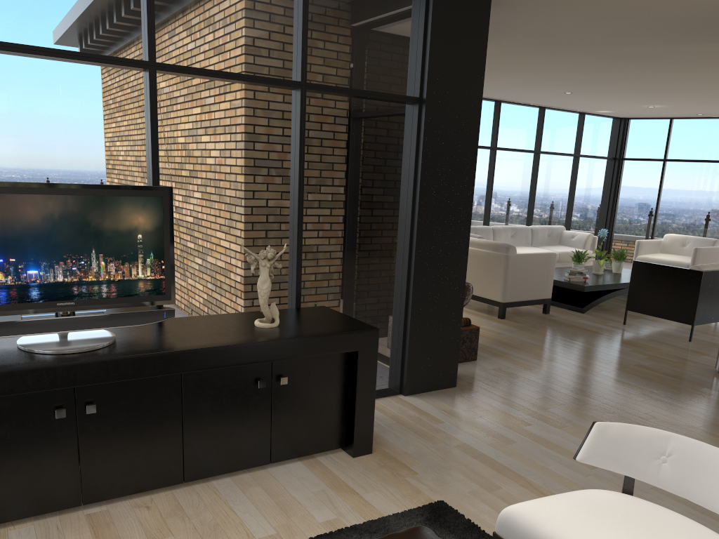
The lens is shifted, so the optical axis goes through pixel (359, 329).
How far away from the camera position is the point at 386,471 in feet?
11.0

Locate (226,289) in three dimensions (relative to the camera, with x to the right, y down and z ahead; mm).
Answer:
(-790, -234, 3680)

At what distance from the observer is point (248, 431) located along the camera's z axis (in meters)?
3.18

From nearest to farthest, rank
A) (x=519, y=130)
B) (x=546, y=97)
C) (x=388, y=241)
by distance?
(x=388, y=241), (x=546, y=97), (x=519, y=130)

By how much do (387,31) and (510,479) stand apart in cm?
278

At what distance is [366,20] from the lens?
3759 millimetres

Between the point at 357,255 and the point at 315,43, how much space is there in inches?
51.2

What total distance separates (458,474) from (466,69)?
8.60 feet

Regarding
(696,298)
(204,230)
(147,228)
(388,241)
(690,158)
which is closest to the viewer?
(147,228)

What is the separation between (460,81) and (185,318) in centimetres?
238

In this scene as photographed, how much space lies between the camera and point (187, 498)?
9.75 ft

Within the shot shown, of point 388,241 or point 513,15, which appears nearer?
point 388,241

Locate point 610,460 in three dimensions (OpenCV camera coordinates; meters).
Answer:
(0.96, 0.50, 2.36)

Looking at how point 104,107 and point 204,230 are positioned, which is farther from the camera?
point 204,230

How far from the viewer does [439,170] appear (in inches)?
165

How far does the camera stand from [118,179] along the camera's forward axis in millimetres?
3223

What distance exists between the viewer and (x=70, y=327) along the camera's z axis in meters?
2.81

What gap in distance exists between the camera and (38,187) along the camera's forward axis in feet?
8.57

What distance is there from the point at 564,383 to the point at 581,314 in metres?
2.97

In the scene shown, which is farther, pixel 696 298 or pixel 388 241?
pixel 696 298

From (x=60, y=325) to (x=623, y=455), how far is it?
8.00 feet

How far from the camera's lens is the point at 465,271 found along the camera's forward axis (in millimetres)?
4524

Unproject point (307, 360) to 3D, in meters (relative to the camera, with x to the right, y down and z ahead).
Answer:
(-0.28, 0.17, 3.27)
